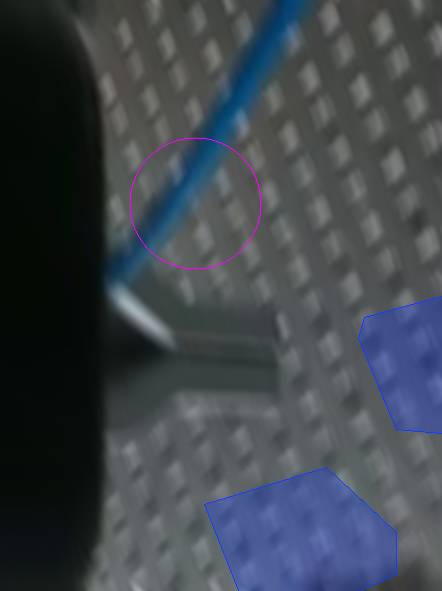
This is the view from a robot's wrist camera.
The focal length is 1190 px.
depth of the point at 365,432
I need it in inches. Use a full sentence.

In this image, the depth of the point at 365,432 is roughly 14.8 inches.

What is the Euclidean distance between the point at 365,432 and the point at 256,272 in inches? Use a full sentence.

The straight-line distance between the point at 365,432 and the point at 256,272 is 2.6 inches.

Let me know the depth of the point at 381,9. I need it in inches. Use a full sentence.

The point at 381,9 sits 15.4 inches from the camera.

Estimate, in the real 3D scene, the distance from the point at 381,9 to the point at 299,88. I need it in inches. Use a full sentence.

The actual distance between the point at 381,9 and the point at 299,88 is close to 1.4 inches.

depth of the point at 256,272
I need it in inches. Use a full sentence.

The photo places the point at 256,272 at a depth of 15.7 inches.

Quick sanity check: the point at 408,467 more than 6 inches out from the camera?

yes

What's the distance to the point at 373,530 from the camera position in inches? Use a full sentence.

Measured from the camera, the point at 373,530 is 14.3 inches away.

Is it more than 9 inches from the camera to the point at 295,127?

yes

